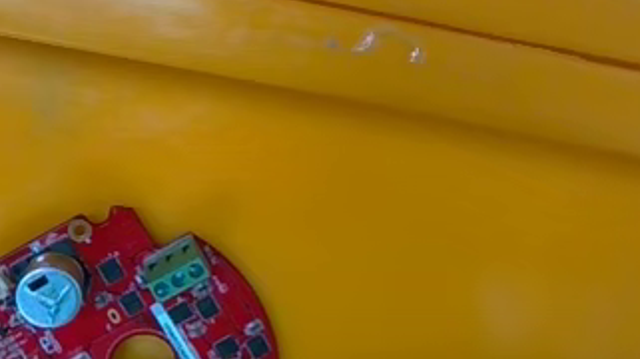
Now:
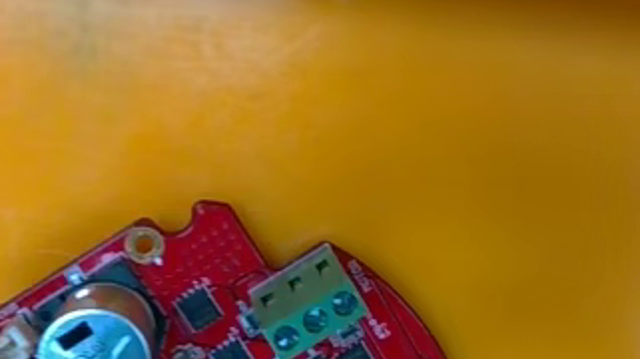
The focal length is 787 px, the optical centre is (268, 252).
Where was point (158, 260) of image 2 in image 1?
[87, 240]
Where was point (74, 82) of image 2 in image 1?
[40, 129]
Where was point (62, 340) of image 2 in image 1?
[31, 285]
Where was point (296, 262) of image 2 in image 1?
[171, 244]
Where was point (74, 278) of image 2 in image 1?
[35, 248]
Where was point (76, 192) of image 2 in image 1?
[38, 195]
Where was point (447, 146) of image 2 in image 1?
[264, 181]
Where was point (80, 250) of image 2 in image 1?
[39, 231]
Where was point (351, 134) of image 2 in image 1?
[208, 170]
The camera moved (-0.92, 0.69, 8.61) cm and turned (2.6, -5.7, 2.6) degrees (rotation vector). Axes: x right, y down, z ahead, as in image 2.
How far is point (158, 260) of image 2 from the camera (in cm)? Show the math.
Match in image 1: (87, 240)
Lens distortion: small
Without the rotation = (87, 240) rotated by (-2.6, 5.7, -2.6) degrees = (168, 282)
Parallax in y = 282 - 260 = 22 px
Pixels from centre = 282 - 252 = 30 px
Depth = (focal length * move down - pixels from centre * move ahead) / parallax = (787 * 0.69 - 30 * 8.61) / 22 = (543.03 - 258.3) / 22 = 284.73 / 22 = 12.9 cm
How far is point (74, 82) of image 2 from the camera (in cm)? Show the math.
Match in image 1: (40, 129)
Lens distortion: small
Without the rotation = (40, 129) rotated by (-2.6, 5.7, -2.6) degrees = (119, 176)
Parallax in y = 176 - 82 = 94 px
Pixels from centre = 176 - 252 = -76 px
Depth = (focal length * move down - pixels from centre * move ahead) / parallax = (787 * 0.69 - (-76) * 8.61) / 94 = (543.03 - (-654.36)) / 94 = 1197.39 / 94 = 12.7 cm
